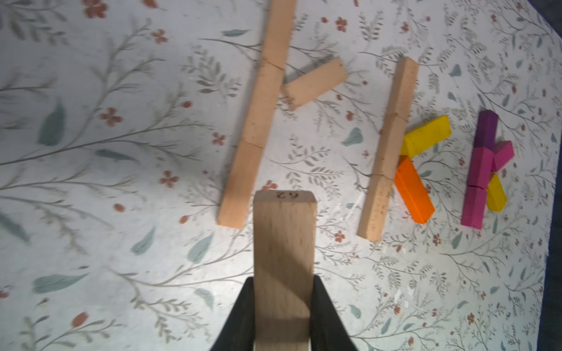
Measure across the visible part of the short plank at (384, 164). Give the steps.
Physical size ≈ 22.0 cm
Edge pixels: (368, 239), (409, 58)
Size in pixels = √((409 - 368)² + (239 - 58)²) = 186 px
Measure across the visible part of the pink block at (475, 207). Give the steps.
Physical size ≈ 3.3 cm
Edge pixels: (463, 205), (484, 209)
Size in pixels = √((484 - 463)² + (209 - 205)²) = 21 px
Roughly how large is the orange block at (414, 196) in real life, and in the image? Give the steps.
Physical size ≈ 8.8 cm
Edge pixels: (398, 163), (427, 220)
Size in pixels = √((427 - 398)² + (220 - 163)²) = 64 px
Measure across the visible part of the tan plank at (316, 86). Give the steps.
Physical size ≈ 2.4 cm
Edge pixels: (309, 72), (320, 94)
Size in pixels = √((320 - 309)² + (94 - 72)²) = 25 px
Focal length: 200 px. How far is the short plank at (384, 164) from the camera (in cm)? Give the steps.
Distance from the camera = focal length · physical size / size in pixels = 200 · 22.0 / 186 = 23.7 cm
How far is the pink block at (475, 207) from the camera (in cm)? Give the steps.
Distance from the camera = focal length · physical size / size in pixels = 200 · 3.3 / 21 = 31.4 cm
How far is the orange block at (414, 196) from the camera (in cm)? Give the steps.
Distance from the camera = focal length · physical size / size in pixels = 200 · 8.8 / 64 = 27.5 cm
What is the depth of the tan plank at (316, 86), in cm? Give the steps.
Distance from the camera = focal length · physical size / size in pixels = 200 · 2.4 / 25 = 19.2 cm
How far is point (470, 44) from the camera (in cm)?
31.6
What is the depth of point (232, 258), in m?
0.19
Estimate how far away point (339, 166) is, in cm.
23.3
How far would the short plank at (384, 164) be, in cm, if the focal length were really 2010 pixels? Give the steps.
Distance from the camera = focal length · physical size / size in pixels = 2010 · 22.0 / 186 = 237.7 cm
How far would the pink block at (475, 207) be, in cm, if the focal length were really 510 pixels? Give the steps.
Distance from the camera = focal length · physical size / size in pixels = 510 · 3.3 / 21 = 80.1 cm
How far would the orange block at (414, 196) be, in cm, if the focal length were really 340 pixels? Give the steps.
Distance from the camera = focal length · physical size / size in pixels = 340 · 8.8 / 64 = 46.8 cm
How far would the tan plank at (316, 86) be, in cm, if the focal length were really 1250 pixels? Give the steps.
Distance from the camera = focal length · physical size / size in pixels = 1250 · 2.4 / 25 = 120.0 cm
